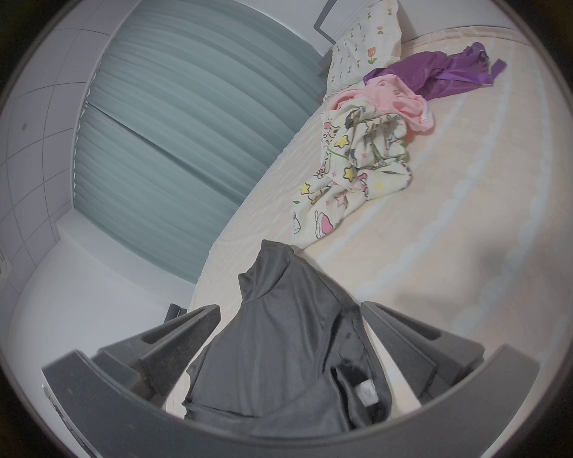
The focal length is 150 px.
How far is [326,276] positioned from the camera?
7.36 inches

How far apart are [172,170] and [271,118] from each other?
3.623 ft

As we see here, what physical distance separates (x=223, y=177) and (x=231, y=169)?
0.356ft

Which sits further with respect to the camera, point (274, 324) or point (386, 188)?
point (274, 324)

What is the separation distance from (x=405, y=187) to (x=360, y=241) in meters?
0.09

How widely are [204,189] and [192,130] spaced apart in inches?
23.12

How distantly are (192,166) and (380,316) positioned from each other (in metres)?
1.71

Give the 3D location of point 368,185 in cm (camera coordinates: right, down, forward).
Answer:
(10.8, -5.7, 18.5)

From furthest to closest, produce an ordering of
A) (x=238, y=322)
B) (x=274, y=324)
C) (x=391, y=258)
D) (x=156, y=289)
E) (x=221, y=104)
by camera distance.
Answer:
(x=156, y=289), (x=221, y=104), (x=238, y=322), (x=274, y=324), (x=391, y=258)

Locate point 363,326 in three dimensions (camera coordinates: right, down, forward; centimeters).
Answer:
(7.2, 9.2, 12.2)

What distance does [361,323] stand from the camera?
0.12 metres

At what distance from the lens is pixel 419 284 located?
0.338 ft

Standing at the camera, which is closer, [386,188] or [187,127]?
[386,188]

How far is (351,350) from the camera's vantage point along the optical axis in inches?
4.54

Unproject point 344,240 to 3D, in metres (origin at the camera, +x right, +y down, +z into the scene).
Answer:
(0.078, 0.015, 0.198)

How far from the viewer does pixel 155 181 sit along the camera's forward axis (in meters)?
1.31

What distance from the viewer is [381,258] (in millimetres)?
145

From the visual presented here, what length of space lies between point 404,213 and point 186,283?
2.84m

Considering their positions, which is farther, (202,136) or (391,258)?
(202,136)

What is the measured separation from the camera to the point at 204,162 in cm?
131.1

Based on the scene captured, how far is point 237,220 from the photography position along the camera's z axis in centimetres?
97.7

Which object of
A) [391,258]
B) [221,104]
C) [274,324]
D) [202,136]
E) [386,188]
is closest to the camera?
[391,258]

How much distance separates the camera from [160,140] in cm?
108.8
